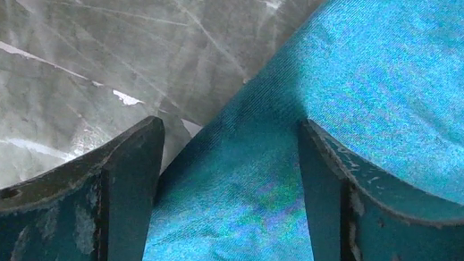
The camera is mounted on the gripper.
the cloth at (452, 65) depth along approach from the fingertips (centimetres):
2
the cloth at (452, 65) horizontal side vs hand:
right
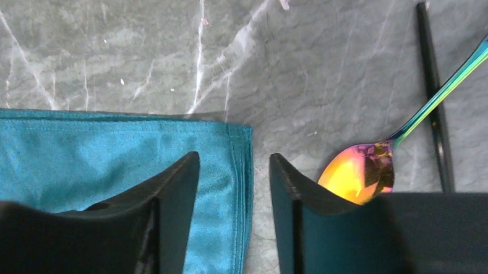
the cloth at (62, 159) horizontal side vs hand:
left
